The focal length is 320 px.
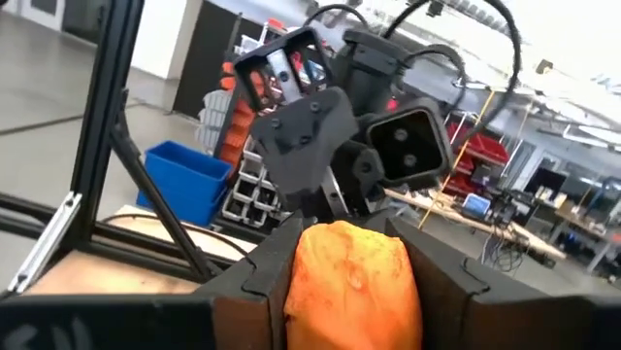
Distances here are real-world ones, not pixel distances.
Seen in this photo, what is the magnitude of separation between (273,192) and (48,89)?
314.9 cm

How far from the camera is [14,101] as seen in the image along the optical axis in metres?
2.884

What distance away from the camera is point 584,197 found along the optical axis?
4.708m

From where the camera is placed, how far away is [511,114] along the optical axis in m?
4.928

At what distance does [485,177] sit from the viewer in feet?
16.264

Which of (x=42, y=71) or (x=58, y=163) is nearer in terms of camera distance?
(x=58, y=163)

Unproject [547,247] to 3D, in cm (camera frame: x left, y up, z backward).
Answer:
(-199.1, -59.6, -262.2)

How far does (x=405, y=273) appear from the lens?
7.8cm

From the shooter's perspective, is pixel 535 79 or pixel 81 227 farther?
pixel 535 79

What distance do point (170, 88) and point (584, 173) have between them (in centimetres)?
648.4

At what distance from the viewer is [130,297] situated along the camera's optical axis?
3.5 centimetres

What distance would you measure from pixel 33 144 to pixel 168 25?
281.0 cm

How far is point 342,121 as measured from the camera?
6.64 inches

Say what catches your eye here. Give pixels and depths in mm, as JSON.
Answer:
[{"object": "orange fruit", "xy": [351, 277], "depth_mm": 75}]

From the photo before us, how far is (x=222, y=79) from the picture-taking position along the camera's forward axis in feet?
8.174

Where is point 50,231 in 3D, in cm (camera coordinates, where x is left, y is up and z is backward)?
(39.5, -8.3, -46.9)

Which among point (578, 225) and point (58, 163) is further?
point (578, 225)

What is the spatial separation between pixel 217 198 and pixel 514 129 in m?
4.883
